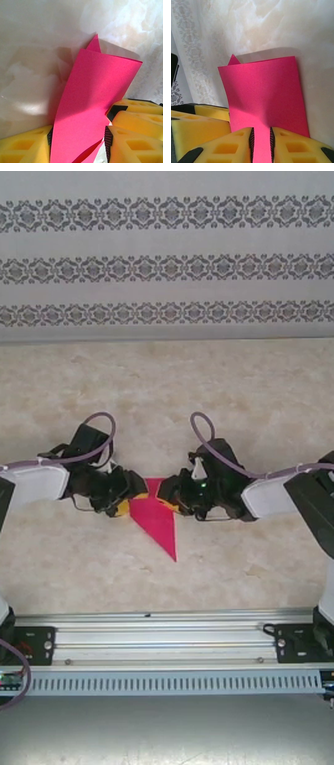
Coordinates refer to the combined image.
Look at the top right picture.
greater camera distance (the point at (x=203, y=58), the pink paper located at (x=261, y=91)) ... The point at (x=203, y=58).
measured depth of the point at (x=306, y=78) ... 6 centimetres.
